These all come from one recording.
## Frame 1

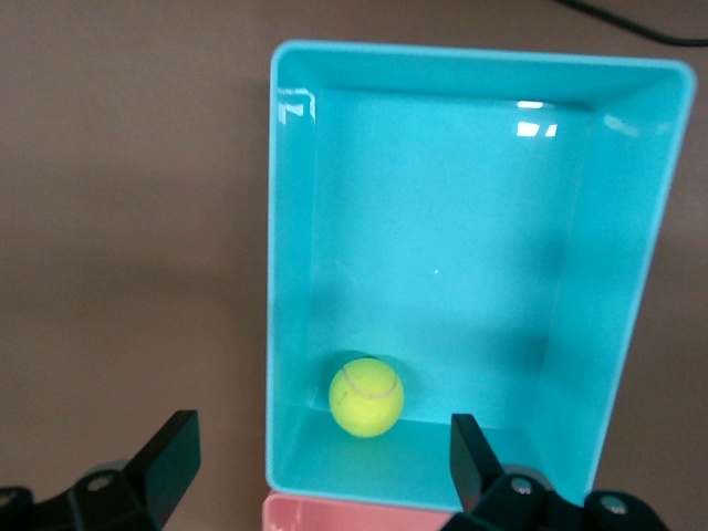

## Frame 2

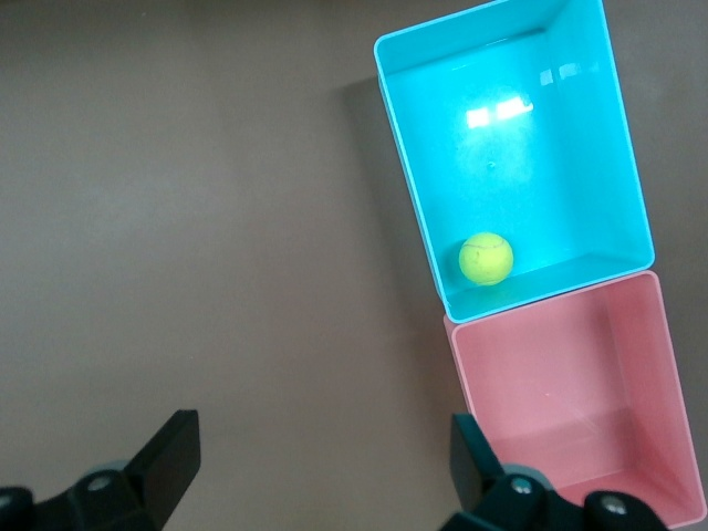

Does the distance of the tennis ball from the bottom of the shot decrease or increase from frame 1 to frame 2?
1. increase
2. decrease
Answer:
1
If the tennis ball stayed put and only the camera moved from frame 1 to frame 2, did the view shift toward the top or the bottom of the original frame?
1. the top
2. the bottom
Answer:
2
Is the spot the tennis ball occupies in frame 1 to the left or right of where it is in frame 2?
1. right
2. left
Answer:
2
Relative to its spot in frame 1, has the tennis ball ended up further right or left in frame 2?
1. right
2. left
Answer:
1
